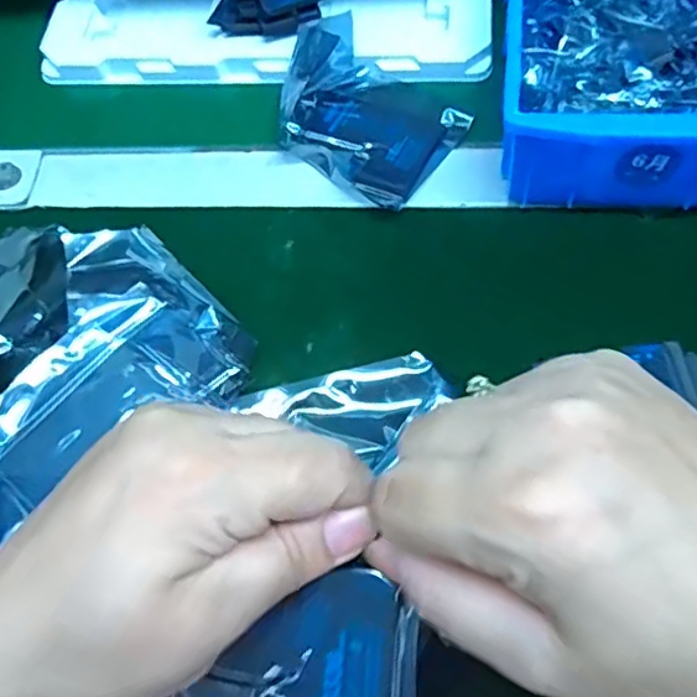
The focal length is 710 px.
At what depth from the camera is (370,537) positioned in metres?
0.190

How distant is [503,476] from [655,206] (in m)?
0.263

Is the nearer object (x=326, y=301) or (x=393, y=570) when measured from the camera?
(x=393, y=570)

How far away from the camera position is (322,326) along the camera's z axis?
1.161ft

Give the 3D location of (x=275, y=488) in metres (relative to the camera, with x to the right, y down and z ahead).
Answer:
(-0.018, 0.034, 0.170)

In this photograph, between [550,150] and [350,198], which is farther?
[350,198]

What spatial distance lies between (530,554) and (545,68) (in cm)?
31.5

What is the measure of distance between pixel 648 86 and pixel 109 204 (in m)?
0.298

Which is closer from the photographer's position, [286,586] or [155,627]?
[155,627]

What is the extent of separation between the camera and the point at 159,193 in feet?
1.339

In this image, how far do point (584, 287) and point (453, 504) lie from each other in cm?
23.0

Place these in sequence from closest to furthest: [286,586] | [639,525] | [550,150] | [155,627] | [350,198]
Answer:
[639,525] → [155,627] → [286,586] → [550,150] → [350,198]

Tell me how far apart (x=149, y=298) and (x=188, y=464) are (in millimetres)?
195

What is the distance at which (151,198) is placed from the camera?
407mm

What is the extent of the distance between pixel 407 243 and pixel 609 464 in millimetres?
247

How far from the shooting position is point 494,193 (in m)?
0.381

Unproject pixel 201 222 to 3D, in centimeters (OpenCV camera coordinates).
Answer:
(-8.0, -6.9, 39.2)

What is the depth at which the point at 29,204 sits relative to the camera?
412mm

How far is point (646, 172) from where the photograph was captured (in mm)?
339

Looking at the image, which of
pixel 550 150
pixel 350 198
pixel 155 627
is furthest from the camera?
pixel 350 198

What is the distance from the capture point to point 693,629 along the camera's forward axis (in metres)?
0.138

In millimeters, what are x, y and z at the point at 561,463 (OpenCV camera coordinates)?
(43, 23, 141)

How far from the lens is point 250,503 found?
167 mm
